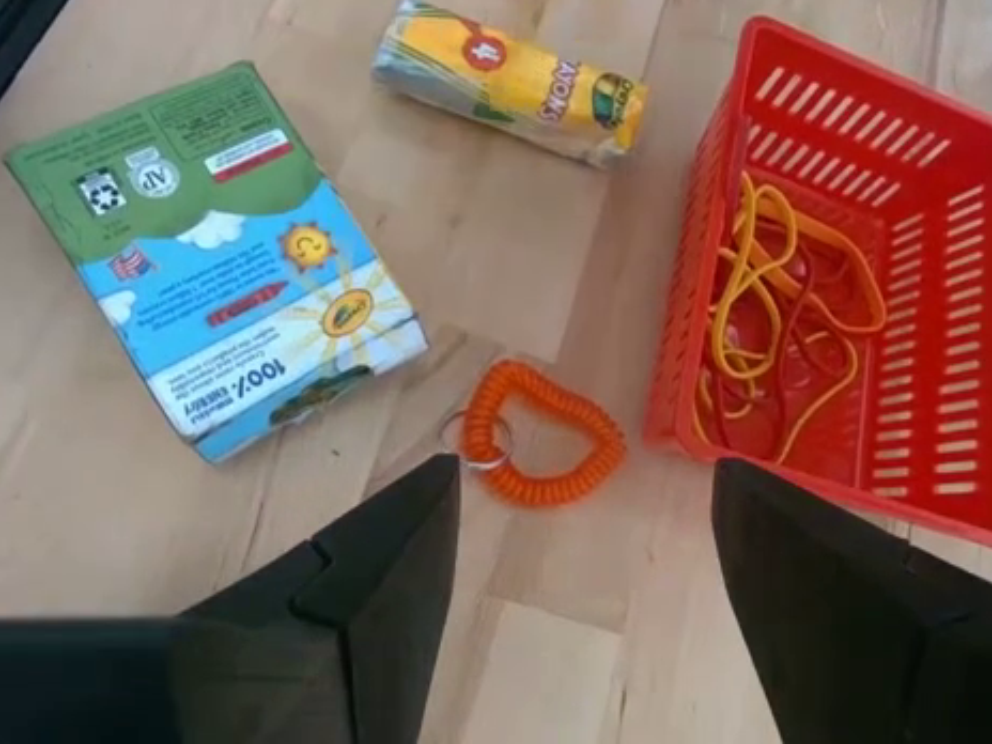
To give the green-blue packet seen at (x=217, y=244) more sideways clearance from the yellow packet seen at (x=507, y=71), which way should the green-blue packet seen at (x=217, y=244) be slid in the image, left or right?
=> left
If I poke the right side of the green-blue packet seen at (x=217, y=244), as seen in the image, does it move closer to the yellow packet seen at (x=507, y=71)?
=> no
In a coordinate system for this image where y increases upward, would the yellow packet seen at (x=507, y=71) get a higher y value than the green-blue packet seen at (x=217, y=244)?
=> yes
